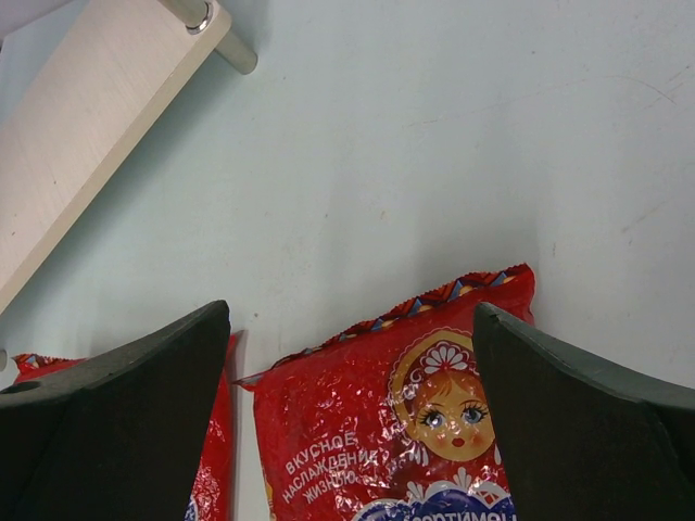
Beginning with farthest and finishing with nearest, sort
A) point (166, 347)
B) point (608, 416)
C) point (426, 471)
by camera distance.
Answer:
1. point (426, 471)
2. point (166, 347)
3. point (608, 416)

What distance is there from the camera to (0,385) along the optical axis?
493 millimetres

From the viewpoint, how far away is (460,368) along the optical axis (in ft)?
0.74

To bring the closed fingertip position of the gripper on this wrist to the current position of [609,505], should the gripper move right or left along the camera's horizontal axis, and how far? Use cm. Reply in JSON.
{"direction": "right", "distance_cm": 4.6}

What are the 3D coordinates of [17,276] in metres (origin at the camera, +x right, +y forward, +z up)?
(-0.333, 0.417, -0.013)

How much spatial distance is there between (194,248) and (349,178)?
166mm

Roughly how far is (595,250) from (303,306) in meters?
0.20

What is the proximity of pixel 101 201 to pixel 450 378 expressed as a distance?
1.451 feet

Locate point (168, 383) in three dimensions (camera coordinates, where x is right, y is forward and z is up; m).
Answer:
(-0.044, 0.101, -0.029)

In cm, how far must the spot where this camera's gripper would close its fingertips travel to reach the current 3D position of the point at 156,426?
7.2

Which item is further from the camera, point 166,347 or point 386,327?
point 386,327

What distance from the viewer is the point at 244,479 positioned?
323 millimetres

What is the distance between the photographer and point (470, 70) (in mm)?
305

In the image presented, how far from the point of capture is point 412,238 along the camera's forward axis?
0.984ft

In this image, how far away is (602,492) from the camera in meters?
0.07

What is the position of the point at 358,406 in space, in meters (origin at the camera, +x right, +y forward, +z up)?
(0.004, 0.246, -0.083)

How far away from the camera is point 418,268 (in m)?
0.29

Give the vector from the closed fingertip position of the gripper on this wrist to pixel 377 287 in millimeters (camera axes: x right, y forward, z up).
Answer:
(19, 155, 0)

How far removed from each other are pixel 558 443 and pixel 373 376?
167 millimetres

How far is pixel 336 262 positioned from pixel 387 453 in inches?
5.61

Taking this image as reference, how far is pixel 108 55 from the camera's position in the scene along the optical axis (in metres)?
0.41

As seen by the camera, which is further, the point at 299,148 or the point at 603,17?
the point at 299,148

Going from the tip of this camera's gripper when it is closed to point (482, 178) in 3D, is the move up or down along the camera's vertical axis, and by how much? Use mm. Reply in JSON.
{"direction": "up", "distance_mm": 74}

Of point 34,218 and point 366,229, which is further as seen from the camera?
point 34,218

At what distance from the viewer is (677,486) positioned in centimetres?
5.8

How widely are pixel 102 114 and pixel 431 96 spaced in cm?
30.7

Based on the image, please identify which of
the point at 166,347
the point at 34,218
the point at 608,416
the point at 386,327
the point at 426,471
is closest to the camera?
the point at 608,416
